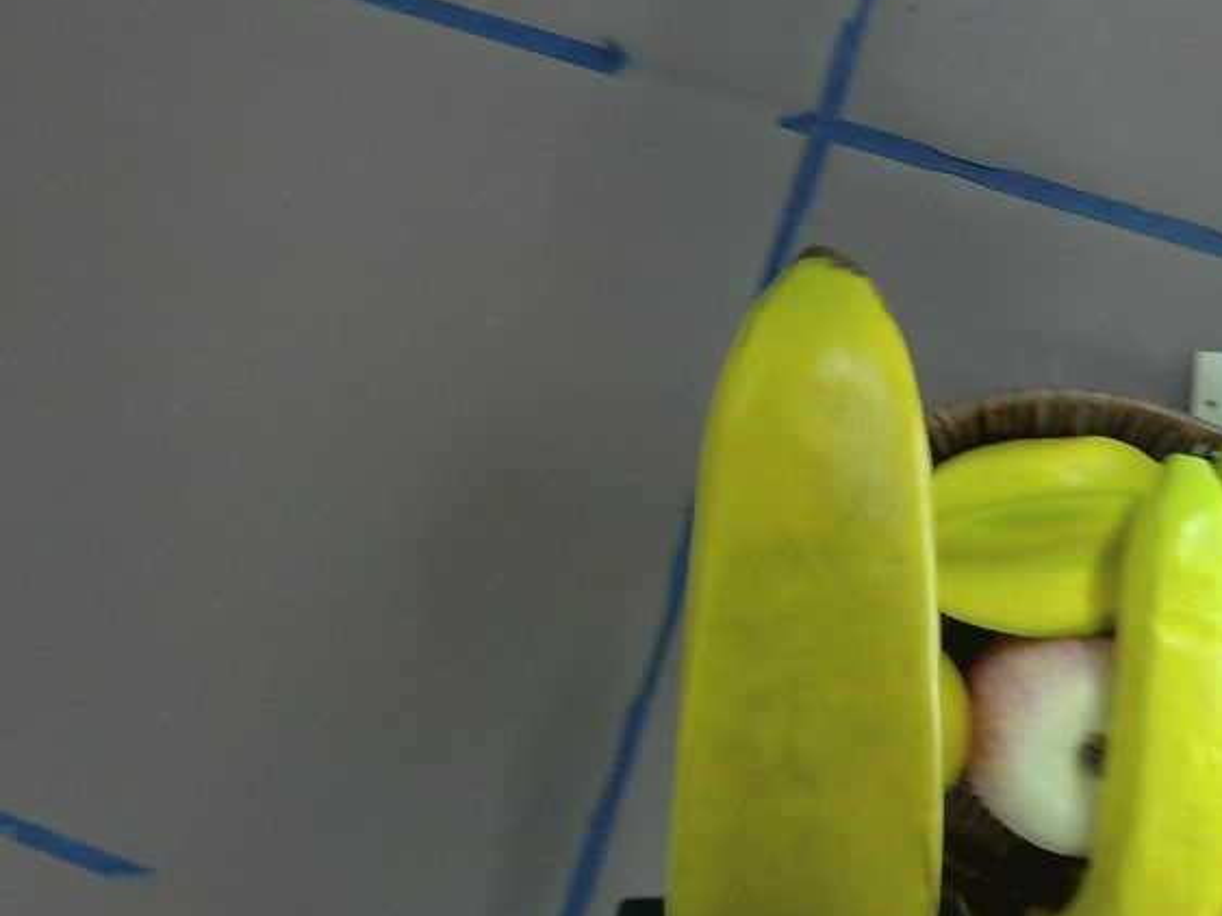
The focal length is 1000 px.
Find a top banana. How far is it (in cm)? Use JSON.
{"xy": [808, 812], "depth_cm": 13.3}
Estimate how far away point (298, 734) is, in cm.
43.2
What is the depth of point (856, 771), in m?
0.134
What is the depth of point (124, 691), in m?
0.439
